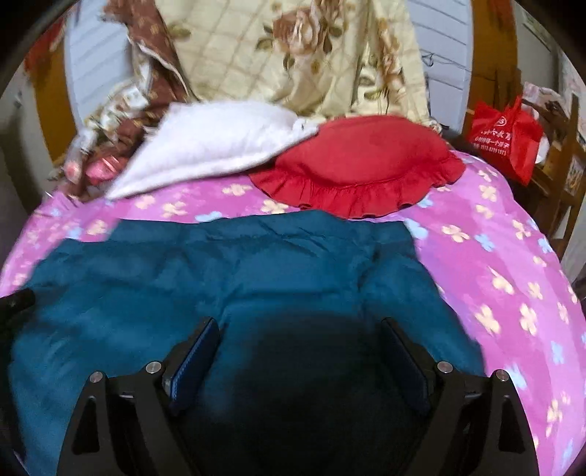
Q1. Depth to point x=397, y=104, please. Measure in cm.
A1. 44.2 cm.

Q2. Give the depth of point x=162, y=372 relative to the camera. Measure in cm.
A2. 6.6 cm.

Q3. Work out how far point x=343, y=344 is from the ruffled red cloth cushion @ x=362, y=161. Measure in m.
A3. 0.261 m.

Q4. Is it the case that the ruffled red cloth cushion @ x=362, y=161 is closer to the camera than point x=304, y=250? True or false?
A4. False.

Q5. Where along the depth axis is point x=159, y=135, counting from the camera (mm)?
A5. 399 mm.

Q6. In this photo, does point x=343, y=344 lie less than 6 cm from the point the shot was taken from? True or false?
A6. False.

